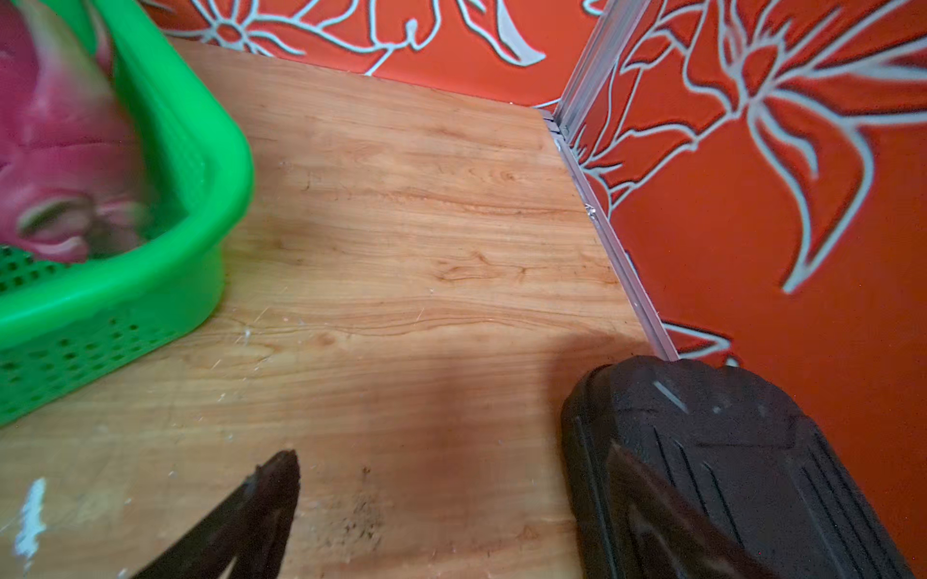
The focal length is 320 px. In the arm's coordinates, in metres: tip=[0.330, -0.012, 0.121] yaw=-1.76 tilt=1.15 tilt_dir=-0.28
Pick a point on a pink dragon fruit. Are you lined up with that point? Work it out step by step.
Pink dragon fruit: at (72, 165)
Spot straight below the gripper: (413, 509)
Gap right in the image: about -0.187 m
Gap up in the image: about 0.117 m
Image right, in the arm's axes = (cos(yaw), sin(yaw)) = (cos(-1.76), sin(-1.76)) = (-0.188, -0.982)
Image up, in the arm's axes = (-sin(yaw), cos(yaw)) = (0.982, -0.188)
Move = gap right * image right + gap up * image up = -0.187 * (-0.188, -0.982) + 0.117 * (0.982, -0.188) = (0.150, 0.162) m
Goal = tip + move = (0.330, -0.012) + (0.150, 0.162) = (0.480, 0.150) m
Length of the move = sqrt(0.150^2 + 0.162^2) = 0.221 m
Lined up (within 0.02 m)? 0.221 >= 0.02, so no
